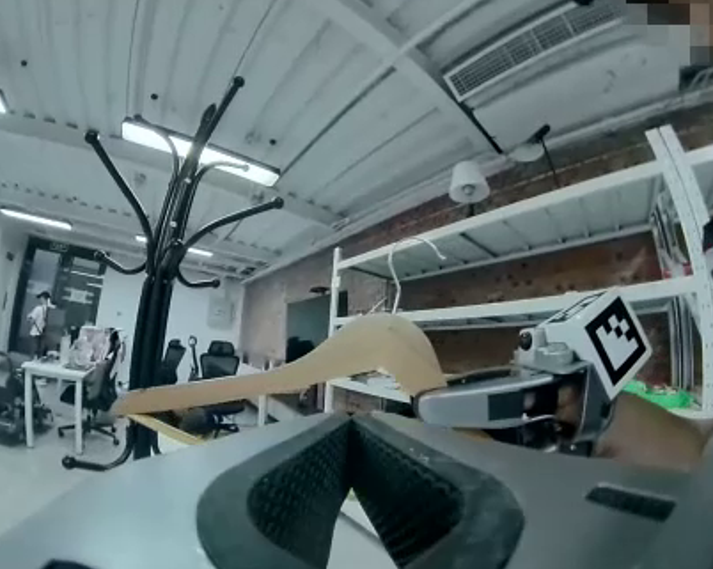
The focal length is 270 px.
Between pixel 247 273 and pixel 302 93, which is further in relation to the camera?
pixel 247 273

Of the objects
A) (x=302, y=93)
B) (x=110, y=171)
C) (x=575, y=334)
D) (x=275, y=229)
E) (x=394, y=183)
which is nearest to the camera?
(x=575, y=334)

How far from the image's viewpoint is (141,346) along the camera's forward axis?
35.3 centimetres

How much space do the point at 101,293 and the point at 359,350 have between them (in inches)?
245.65

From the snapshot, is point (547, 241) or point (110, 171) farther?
point (547, 241)

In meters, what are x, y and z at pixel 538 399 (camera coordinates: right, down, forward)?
(0.134, 0.084, 0.168)

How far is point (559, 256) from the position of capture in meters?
1.428

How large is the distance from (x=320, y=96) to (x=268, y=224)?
234.8cm

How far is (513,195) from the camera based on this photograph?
1721mm

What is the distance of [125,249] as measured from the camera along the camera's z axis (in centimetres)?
420.9

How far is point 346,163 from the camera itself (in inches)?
94.70

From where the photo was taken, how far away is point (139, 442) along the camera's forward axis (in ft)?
1.036

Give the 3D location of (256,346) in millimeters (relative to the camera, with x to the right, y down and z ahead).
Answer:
(-1826, 1140, 4624)

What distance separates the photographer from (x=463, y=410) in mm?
177

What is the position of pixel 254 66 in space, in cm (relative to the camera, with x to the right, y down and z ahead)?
(-63.8, -141.0, 137.1)

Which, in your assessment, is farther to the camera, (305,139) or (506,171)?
(305,139)

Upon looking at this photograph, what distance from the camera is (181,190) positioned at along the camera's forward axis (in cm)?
42.7

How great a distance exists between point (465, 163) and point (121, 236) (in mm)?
5431

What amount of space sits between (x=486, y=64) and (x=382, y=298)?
1.903 m

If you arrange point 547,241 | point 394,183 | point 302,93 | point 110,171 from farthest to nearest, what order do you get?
1. point 394,183
2. point 302,93
3. point 547,241
4. point 110,171

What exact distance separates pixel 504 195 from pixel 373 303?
1.441m

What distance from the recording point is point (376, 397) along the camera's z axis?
2.174m

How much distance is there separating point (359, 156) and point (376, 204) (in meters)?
0.615
